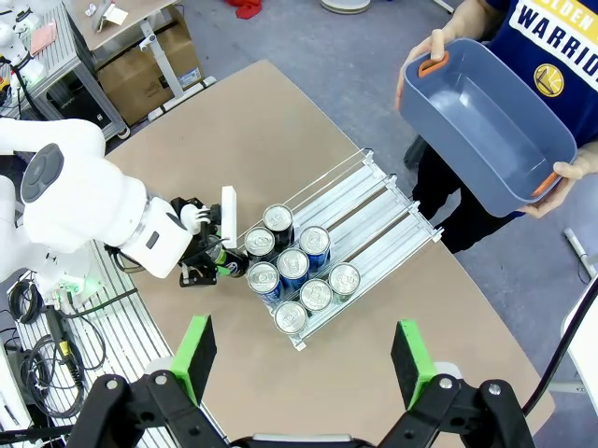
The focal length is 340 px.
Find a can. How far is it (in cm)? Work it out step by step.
Position in the image: (293, 263)
Opposite edges: (278, 269), (307, 269)
Span in the image = 307 - 278 = 29 px
Real span ≈ 4.6 cm
Distance from the camera = focal length × real span / span in the image = 340 × 4.6 / 29 = 53.9 cm
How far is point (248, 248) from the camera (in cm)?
56.4
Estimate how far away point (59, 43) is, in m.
1.264
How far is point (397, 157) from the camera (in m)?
1.759
